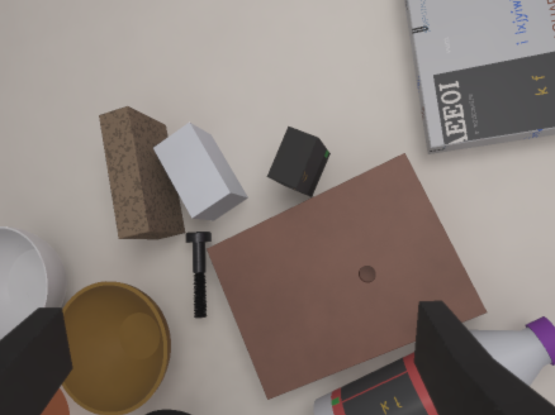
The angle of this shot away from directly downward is 15°.
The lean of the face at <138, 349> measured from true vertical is 90°.
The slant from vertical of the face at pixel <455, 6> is 90°.
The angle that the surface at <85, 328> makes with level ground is 56°.
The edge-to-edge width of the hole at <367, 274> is 0.013 metres.
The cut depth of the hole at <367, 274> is 0.010 metres.
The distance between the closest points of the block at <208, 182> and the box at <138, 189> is 0.006 metres.
